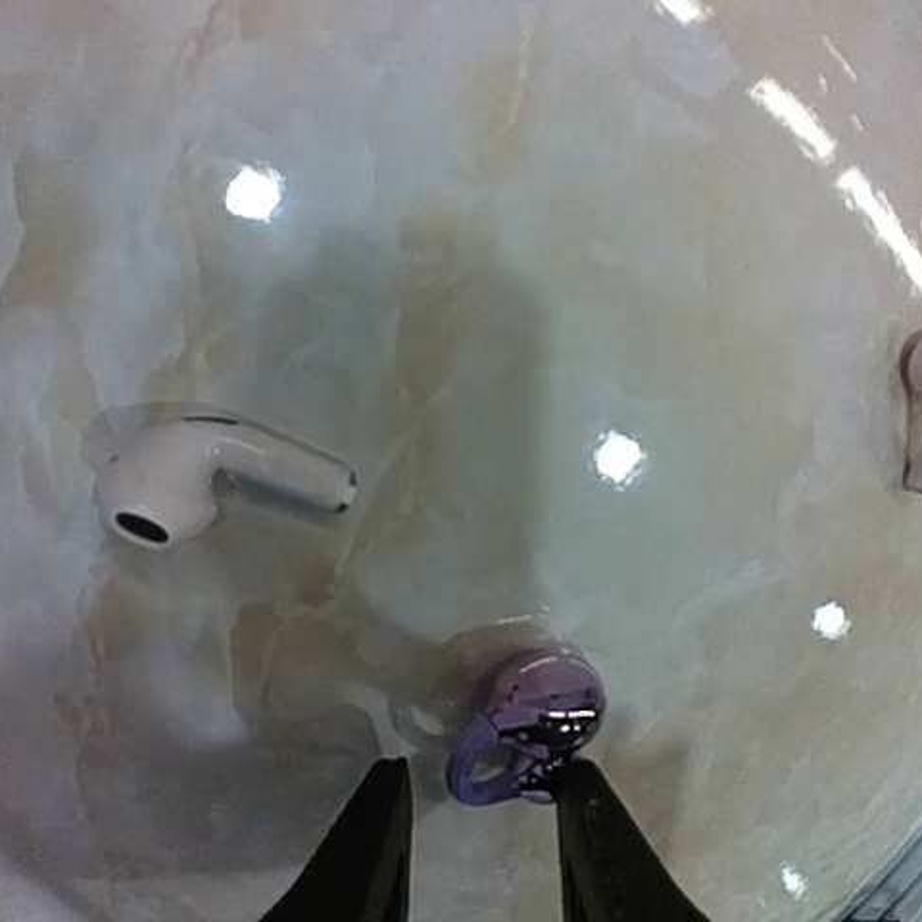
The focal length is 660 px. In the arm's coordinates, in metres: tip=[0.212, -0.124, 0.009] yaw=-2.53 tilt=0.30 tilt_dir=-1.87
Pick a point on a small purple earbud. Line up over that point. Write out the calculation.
Small purple earbud: at (546, 700)
Where the gripper would land: (477, 769)
Error right in the picture ~ 0.011 m
Error up in the picture ~ 0.013 m
Picture right, in the arm's axes = (cos(yaw), sin(yaw)) = (cos(-2.53), sin(-2.53)) = (-0.819, -0.574)
Picture up, in the arm's axes = (-sin(yaw), cos(yaw)) = (0.574, -0.819)
Move = error right * picture right + error up * picture up = 0.011 * (-0.819, -0.574) + 0.013 * (0.574, -0.819) = (-0.002, -0.017) m
Goal = tip + move = (0.212, -0.124) + (-0.002, -0.017) = (0.210, -0.141) m
Distance to move = sqrt((-0.002)**2 + (-0.017)**2) = 0.017 m
Lined up before moving (within 0.02 m)? 0.017 < 0.02, so yes
